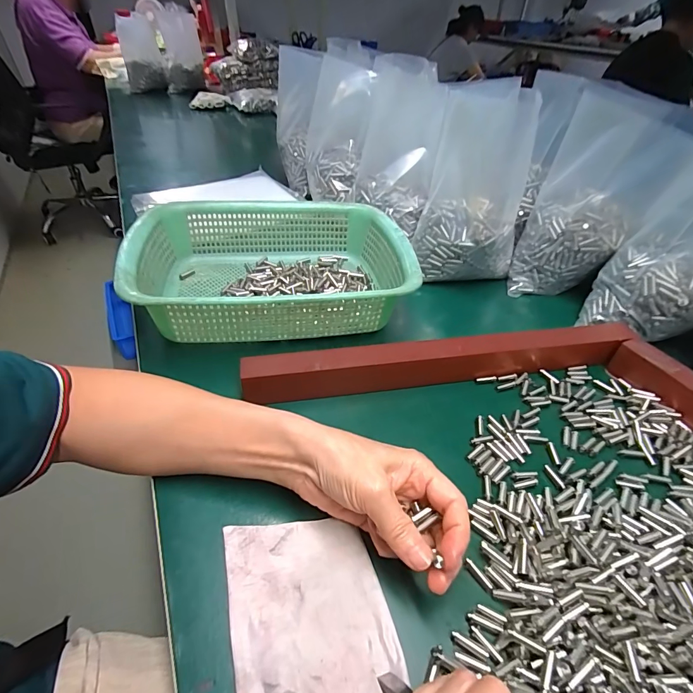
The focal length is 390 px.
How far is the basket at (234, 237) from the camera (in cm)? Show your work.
Endpoints: (115, 272), (422, 272)
Real size ≈ 35.9 cm
Size in pixels = 422 - 115 = 307 px
Depth = focal length * real size / size in pixels = 390 * 35.9 / 307 = 45.6 cm
